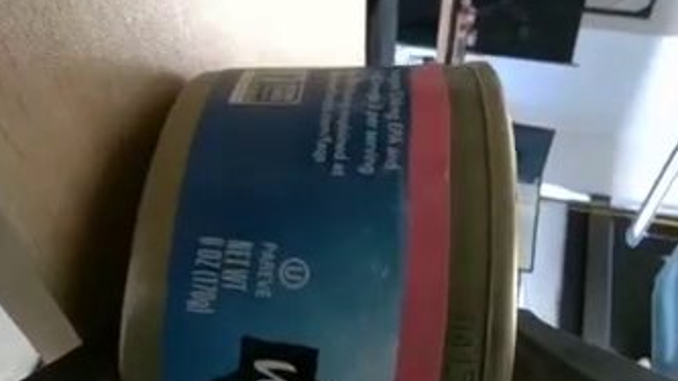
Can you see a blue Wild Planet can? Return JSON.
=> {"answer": true}
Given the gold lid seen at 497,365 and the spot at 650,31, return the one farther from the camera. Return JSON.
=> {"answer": "spot at 650,31"}
